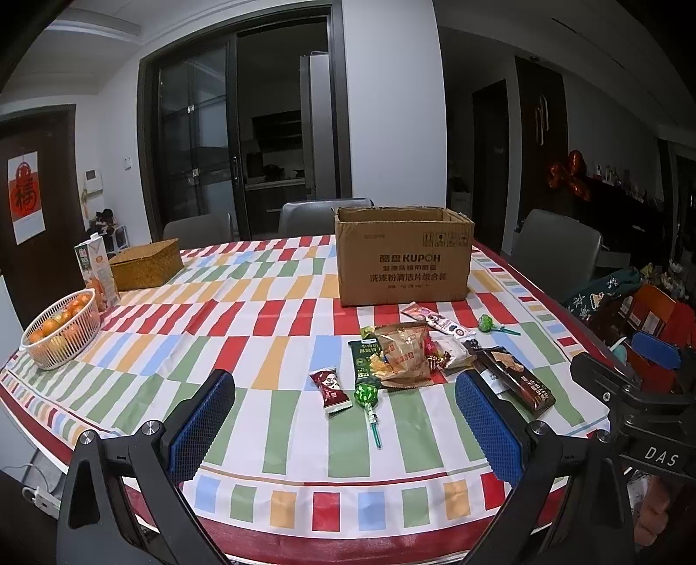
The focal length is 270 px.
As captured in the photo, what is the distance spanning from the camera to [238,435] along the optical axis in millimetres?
244

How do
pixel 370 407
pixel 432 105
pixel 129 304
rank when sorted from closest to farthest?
pixel 370 407, pixel 129 304, pixel 432 105

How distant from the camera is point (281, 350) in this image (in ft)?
1.230

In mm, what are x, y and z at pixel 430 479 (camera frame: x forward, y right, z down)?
(191, 78, 166)

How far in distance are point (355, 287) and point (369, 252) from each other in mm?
67

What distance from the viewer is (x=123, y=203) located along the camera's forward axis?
4.986 ft

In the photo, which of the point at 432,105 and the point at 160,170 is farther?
the point at 160,170

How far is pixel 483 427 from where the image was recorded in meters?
0.078

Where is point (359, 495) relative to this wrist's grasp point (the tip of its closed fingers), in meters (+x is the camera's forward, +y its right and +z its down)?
(0.055, 0.013, 0.139)

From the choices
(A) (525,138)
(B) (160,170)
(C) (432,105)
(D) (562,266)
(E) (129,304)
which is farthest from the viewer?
(A) (525,138)

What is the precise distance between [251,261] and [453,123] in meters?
3.950

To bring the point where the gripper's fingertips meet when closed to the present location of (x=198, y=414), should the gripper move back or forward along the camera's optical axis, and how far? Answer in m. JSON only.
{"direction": "back", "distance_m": 0.057}

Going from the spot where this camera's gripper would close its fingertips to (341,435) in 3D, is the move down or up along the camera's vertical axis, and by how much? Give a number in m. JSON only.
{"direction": "down", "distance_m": 0.108}

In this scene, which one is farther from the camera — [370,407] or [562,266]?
[562,266]

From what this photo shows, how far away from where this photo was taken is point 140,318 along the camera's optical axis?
18.26 inches

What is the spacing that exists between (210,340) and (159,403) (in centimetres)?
15.0

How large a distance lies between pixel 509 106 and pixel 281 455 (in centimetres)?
326.2

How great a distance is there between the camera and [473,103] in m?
2.672

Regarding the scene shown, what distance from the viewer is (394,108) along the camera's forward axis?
1274 millimetres

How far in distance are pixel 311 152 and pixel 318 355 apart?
1695mm

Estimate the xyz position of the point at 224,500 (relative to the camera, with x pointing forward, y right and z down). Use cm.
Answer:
(17.2, -10.9, 18.7)

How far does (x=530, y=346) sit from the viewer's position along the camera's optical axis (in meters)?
0.338

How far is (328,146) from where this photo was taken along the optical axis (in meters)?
1.521

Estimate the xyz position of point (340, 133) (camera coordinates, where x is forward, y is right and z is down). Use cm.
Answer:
(136.4, -2.5, -95.3)

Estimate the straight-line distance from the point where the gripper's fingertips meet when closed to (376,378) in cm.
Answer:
19.3

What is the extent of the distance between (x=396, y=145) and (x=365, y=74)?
0.504m

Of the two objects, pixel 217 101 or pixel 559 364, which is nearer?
pixel 559 364
